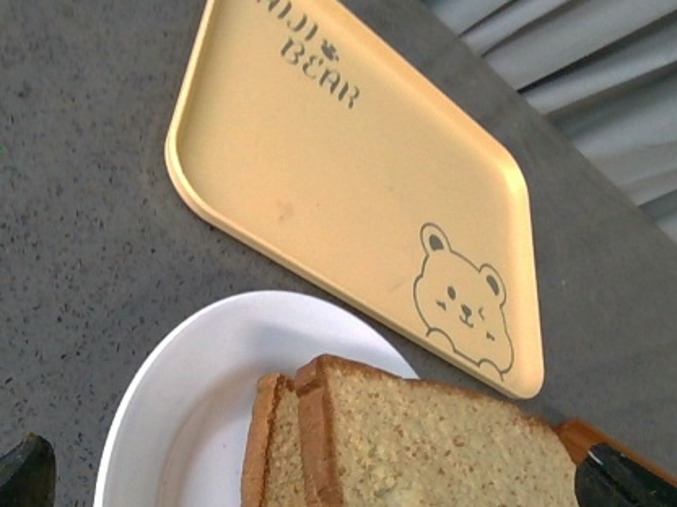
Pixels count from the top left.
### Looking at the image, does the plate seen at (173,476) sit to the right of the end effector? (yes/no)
No.

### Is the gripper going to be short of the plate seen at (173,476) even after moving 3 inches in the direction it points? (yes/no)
Yes.

